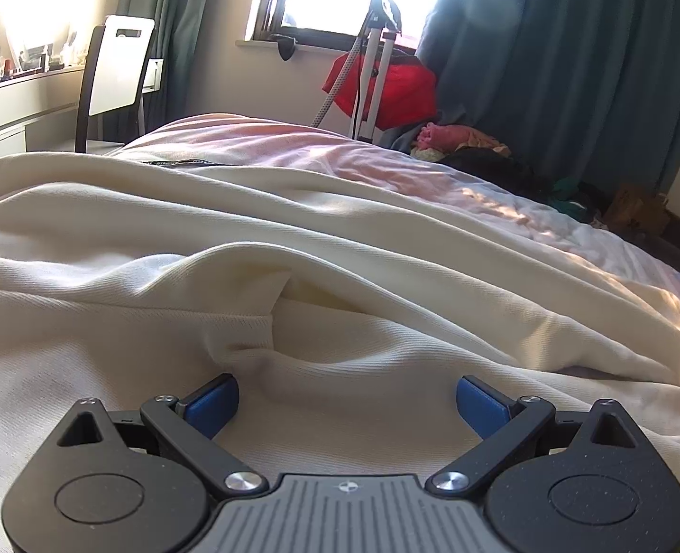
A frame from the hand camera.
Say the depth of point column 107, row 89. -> 90.2 cm
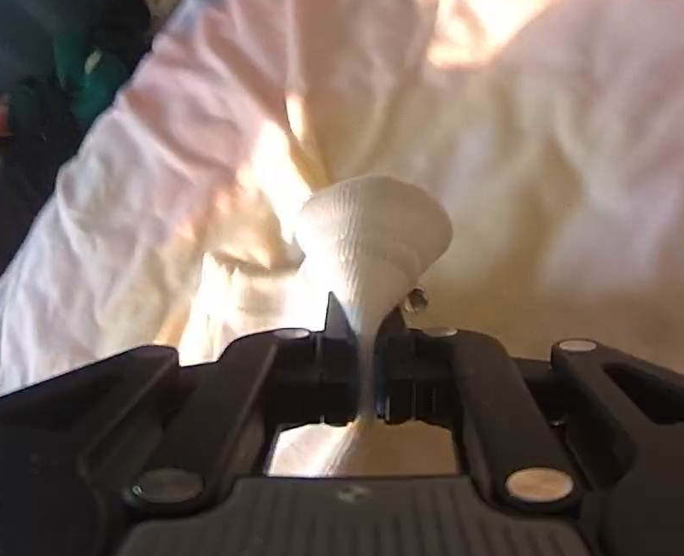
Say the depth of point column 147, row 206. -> 47.1 cm
